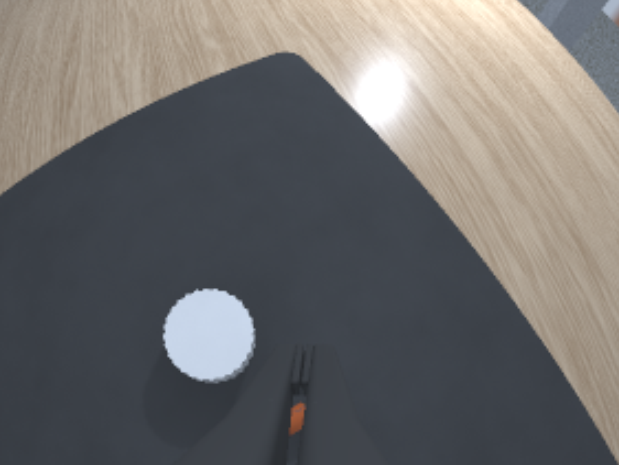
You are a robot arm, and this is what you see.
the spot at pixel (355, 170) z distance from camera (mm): 271
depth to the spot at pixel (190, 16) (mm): 343
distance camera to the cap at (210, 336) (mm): 191
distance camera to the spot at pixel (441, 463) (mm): 187
